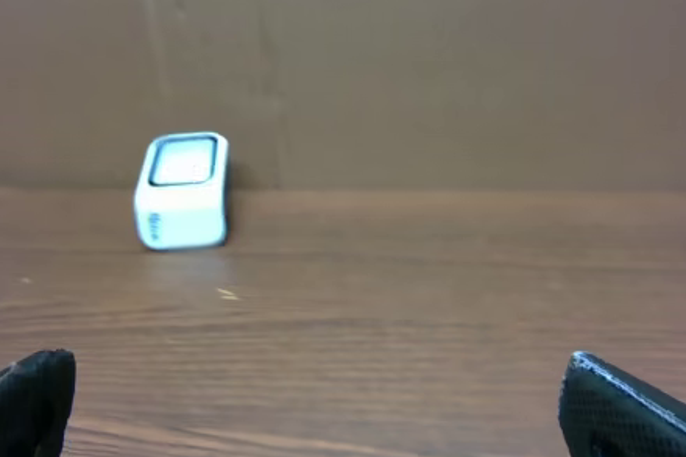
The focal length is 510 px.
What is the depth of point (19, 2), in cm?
63.6
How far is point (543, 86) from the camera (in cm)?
56.5
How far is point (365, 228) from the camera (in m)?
0.55
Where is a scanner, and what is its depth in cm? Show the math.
Pixel: (181, 192)
Edges: (134, 191), (226, 191)
Size in the image = 226 - 134 = 92 px
Real size ≈ 9.6 cm
Distance from the camera = focal length × real size / size in the image = 510 × 9.6 / 92 = 53.2 cm
